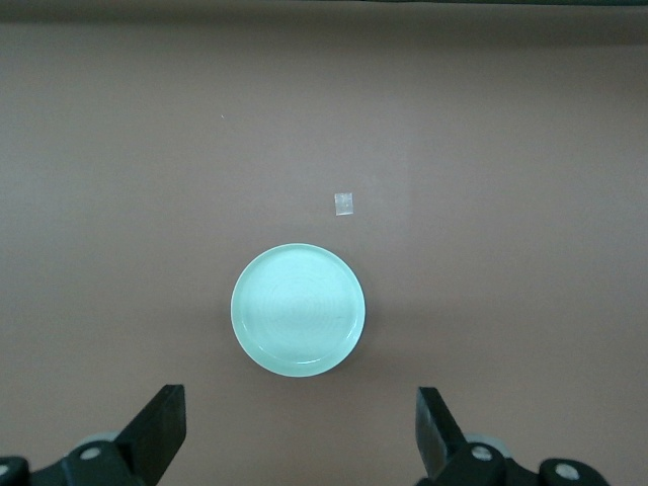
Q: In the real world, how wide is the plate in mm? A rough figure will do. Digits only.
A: 186
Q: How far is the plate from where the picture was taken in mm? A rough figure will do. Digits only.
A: 553
